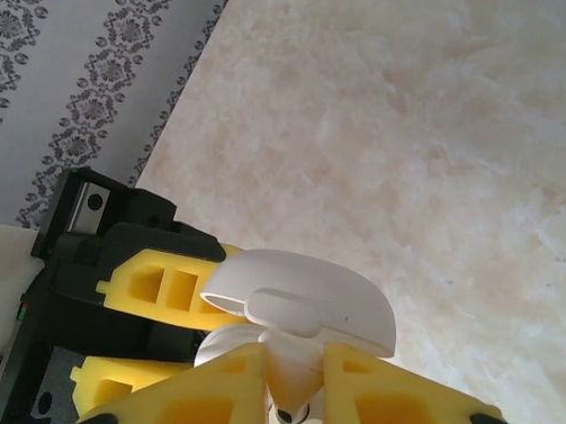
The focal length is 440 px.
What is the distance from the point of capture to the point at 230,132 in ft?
1.79

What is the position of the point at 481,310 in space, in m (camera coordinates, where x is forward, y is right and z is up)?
(0.344, 0.155, -0.078)

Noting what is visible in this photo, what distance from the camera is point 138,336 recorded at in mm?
157

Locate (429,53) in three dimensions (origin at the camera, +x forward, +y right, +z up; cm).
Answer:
(40.1, 13.5, 14.7)

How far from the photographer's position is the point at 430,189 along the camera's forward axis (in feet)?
1.26

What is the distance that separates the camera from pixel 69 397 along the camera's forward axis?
0.414ft

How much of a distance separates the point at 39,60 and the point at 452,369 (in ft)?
1.86

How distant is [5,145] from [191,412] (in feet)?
2.01

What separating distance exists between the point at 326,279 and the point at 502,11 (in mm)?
374

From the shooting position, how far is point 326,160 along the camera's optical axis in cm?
45.2

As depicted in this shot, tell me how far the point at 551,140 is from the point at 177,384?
1.148 ft

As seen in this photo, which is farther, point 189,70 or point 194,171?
point 189,70

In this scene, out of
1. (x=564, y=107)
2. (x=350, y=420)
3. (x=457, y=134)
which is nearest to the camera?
(x=350, y=420)

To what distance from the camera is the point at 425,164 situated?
388mm

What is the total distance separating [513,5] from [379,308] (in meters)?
0.38

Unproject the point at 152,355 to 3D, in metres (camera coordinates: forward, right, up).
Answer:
(0.156, -0.045, -0.050)

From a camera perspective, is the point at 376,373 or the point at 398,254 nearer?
the point at 376,373

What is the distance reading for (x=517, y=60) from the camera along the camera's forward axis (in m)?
0.35

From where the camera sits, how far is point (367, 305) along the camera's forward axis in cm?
9.1

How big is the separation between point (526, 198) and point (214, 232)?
33.7cm

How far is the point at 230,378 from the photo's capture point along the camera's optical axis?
75 millimetres

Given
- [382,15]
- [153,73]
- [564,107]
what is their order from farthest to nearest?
[153,73]
[382,15]
[564,107]

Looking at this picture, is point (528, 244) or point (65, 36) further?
point (65, 36)
